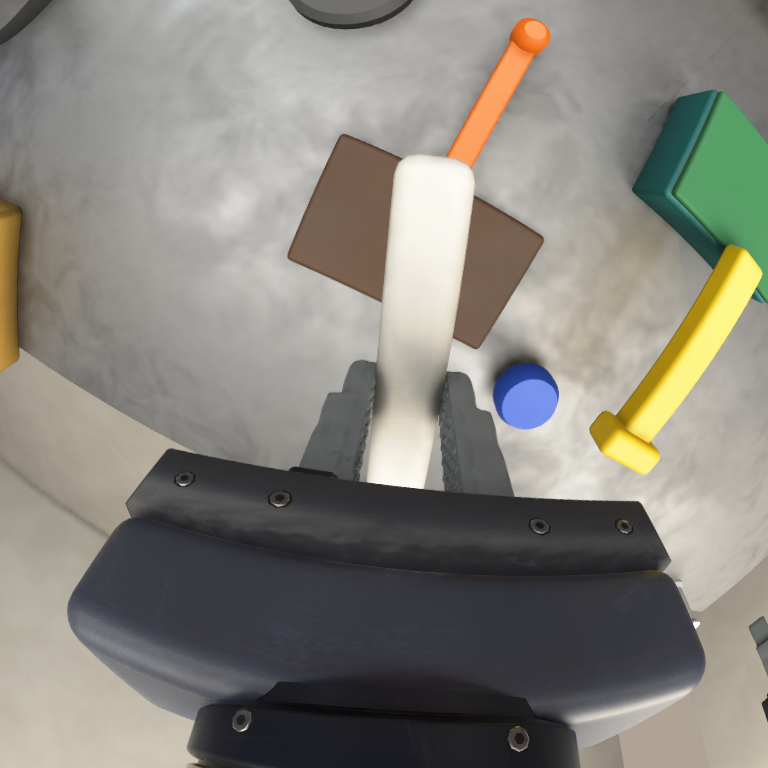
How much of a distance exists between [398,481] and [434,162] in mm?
131

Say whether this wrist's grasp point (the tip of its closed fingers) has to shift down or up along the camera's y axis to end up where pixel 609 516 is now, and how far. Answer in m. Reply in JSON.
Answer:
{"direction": "down", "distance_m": 0.027}

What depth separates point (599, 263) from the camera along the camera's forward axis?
0.836 ft

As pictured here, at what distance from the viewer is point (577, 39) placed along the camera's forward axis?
175 millimetres

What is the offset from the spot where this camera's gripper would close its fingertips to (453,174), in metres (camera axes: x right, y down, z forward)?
(0.012, -0.069, -0.051)

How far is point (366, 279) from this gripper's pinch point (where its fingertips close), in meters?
0.13

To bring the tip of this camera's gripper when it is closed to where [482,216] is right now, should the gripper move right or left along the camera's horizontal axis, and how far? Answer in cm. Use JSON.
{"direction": "right", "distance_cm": 5.6}

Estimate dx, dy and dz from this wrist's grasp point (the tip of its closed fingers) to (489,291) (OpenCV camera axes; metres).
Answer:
(0.065, -0.067, 0.103)

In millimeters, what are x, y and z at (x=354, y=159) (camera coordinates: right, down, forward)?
(-20, -150, 230)

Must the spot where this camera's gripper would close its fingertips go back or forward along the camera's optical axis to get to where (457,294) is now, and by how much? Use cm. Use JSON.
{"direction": "back", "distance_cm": 2.9}

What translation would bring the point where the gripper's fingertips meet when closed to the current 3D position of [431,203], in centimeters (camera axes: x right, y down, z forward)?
(0.5, -6.0, -4.6)

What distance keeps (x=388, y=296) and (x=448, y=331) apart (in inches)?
0.99

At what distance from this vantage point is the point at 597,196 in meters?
0.23

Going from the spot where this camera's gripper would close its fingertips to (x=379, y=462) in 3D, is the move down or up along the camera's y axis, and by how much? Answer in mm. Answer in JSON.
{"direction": "down", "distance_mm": 33}

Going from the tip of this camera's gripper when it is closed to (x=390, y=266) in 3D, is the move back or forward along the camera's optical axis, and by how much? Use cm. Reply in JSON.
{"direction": "back", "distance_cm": 3.2}

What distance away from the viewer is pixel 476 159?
0.712ft

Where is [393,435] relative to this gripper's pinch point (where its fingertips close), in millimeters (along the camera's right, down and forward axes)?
(-6, 20, -3)

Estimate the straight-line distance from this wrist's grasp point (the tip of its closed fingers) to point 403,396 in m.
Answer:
0.01

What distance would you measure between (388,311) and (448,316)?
22 mm

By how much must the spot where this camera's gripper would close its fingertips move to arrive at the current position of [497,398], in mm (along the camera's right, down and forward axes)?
(75, 10, 123)
